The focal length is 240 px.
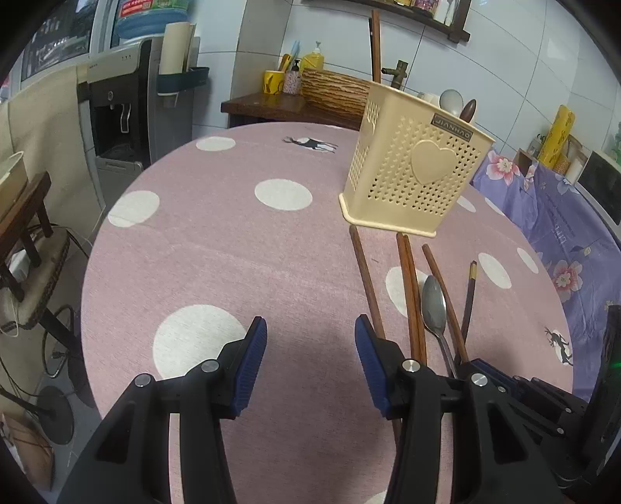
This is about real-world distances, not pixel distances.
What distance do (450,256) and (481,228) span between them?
0.558 ft

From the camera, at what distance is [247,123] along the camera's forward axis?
0.672 m

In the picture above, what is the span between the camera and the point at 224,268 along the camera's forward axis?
7.49 inches

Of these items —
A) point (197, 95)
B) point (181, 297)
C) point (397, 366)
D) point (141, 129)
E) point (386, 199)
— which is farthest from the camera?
point (197, 95)

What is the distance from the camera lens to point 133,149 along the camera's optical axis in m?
0.554

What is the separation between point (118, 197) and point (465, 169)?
105.1 cm

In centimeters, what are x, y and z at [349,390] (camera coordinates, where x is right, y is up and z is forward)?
(2.6, -8.8, 14.2)

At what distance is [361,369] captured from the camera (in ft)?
0.505

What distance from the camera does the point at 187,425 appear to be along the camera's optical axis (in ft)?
0.146

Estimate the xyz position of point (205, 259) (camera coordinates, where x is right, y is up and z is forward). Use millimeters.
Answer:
(-92, 1, 192)

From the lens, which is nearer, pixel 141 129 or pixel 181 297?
pixel 181 297

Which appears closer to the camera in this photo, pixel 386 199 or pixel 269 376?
pixel 269 376

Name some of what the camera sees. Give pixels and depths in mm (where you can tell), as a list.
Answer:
- purple floral cloth (562, 216)
- metal spoon (434, 306): 190 mm
- cream perforated utensil holder (415, 170): 214 mm
- water dispenser (128, 108)
- wooden stool (27, 216)
- pink dotted round table (232, 252): 203 mm

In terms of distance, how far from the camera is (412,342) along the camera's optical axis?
0.571 feet

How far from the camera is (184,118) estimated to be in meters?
0.675

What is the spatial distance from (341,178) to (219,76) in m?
0.675

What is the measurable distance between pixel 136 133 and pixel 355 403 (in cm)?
82.6

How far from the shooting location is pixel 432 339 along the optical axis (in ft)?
0.595
